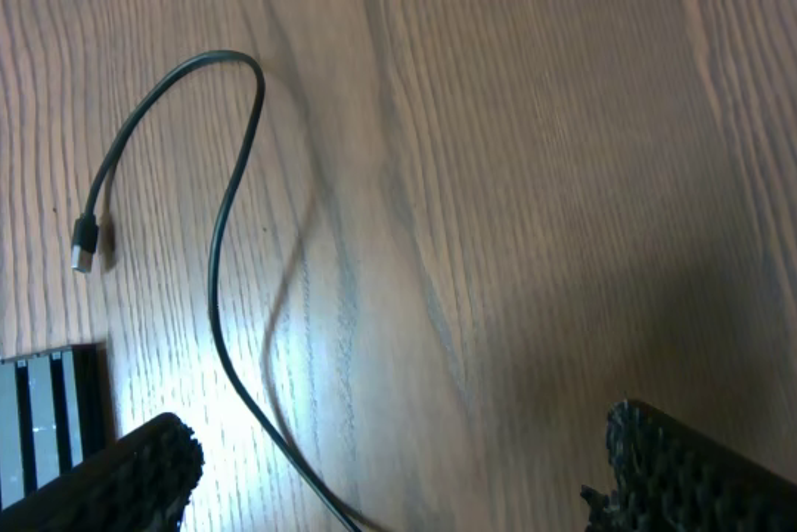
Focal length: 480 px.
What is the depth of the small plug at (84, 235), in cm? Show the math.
Actual span: about 3.3 cm
Endpoints: (83, 272), (86, 216)
Apparent span = sqrt((86 - 83)^2 + (272 - 216)^2) = 56 px
Depth = focal length * actual span / apparent span = 480 * 3.3 / 56 = 28.3 cm
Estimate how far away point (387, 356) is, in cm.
27.0
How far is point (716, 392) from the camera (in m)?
0.259
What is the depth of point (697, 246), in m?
0.271
